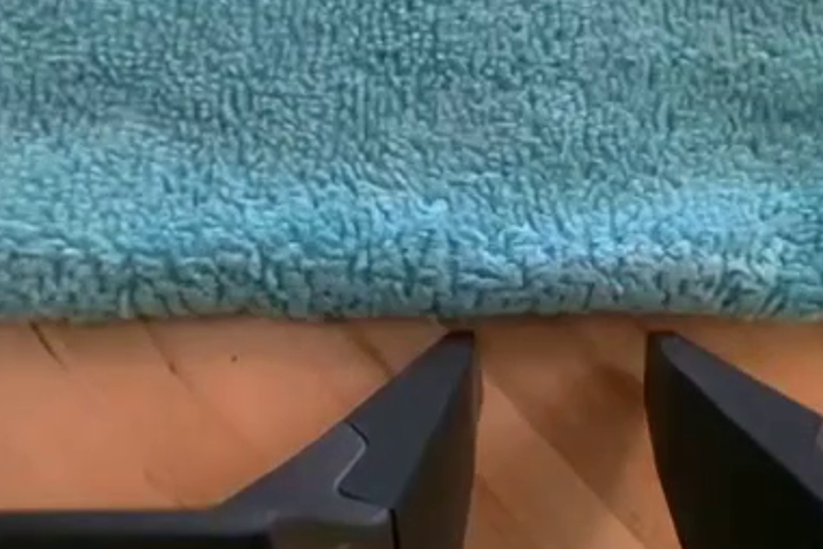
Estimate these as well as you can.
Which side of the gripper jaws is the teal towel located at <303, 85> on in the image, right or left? Left.
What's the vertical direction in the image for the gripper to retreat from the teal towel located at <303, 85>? Down.
